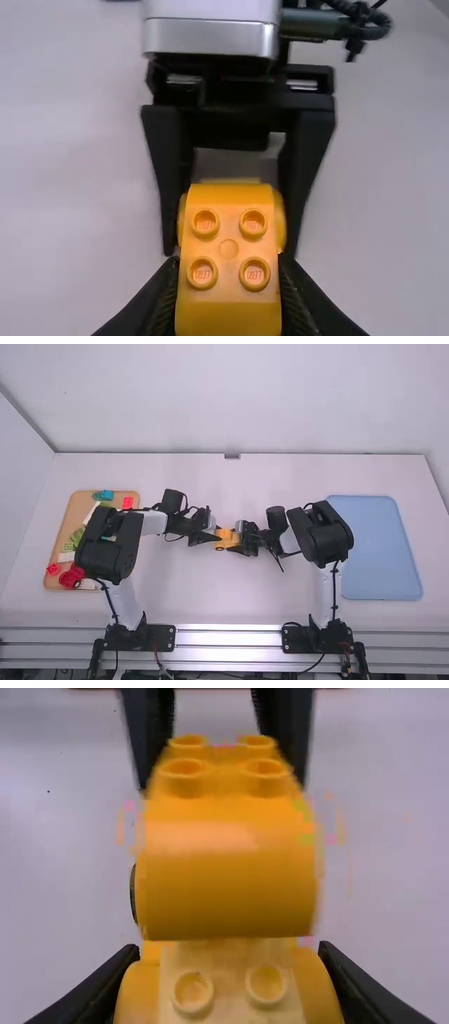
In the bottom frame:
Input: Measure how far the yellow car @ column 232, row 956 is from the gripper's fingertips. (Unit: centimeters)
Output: 3.4 cm
